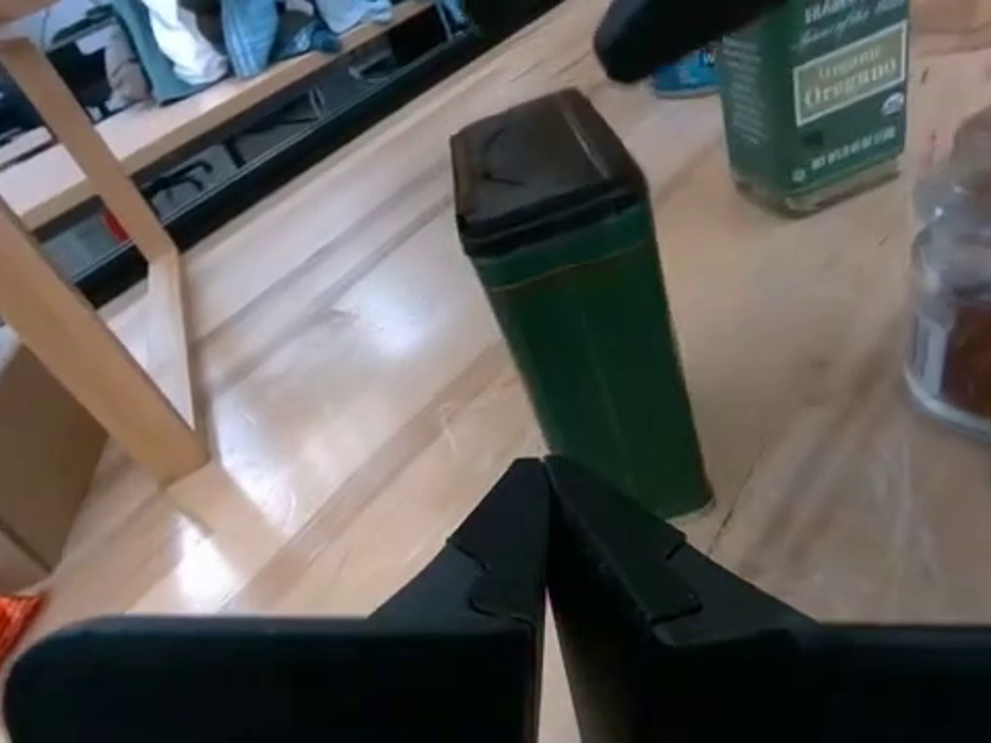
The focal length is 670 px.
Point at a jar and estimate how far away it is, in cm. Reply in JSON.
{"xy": [979, 203], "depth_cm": 12.3}
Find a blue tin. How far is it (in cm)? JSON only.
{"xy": [686, 79], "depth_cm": 33.2}
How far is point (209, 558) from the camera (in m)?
0.193
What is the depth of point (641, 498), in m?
0.144
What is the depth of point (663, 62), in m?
0.108
